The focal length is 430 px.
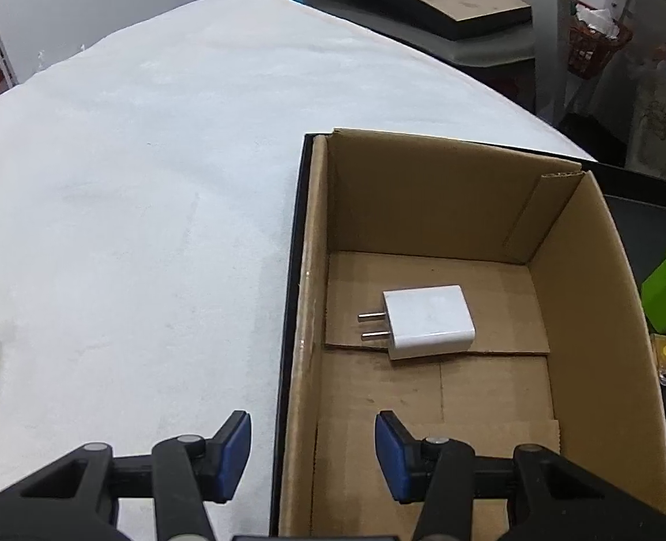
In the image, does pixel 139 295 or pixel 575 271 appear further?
pixel 139 295

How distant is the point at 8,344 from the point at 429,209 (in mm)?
288

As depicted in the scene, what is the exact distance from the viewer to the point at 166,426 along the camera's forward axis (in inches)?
8.12

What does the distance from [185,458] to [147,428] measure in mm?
144

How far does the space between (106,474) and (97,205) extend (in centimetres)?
28.5

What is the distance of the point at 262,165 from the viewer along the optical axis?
1.076 feet

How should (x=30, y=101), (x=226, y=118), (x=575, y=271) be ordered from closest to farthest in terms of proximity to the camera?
(x=575, y=271)
(x=226, y=118)
(x=30, y=101)

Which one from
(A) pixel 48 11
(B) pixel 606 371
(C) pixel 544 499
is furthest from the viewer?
(A) pixel 48 11

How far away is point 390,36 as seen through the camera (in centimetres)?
54.9

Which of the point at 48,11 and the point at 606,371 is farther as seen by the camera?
the point at 48,11

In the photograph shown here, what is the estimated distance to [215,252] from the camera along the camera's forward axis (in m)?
0.275

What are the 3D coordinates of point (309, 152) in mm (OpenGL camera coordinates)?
(-16, 85, -298)

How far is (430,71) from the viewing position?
423 mm

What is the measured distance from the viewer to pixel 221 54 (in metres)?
0.450

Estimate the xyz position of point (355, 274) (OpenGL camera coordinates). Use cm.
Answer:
(1.4, -0.3, -25.8)

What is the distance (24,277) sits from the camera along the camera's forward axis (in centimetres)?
26.2

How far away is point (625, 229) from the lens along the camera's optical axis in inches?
12.02

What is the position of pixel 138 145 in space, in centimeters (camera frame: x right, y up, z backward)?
(-17.4, 11.8, -34.8)

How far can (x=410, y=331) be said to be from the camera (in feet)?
0.708

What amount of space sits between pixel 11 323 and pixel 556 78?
0.710 metres

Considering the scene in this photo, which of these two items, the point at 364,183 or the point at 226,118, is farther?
the point at 226,118

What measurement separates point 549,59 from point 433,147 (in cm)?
45.4

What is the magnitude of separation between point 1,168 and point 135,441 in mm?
350
